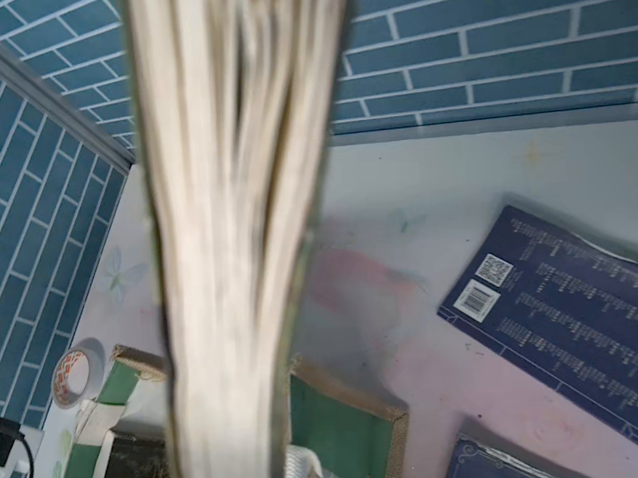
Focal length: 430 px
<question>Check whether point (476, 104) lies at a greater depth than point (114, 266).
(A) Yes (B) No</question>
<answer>B</answer>
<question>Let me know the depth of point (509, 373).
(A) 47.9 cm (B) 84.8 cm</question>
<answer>A</answer>
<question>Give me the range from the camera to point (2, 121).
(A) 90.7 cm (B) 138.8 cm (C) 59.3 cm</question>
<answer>C</answer>
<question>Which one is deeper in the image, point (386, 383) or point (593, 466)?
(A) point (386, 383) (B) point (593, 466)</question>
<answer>A</answer>
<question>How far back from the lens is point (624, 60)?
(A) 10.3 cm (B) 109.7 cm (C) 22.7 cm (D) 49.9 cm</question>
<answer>D</answer>
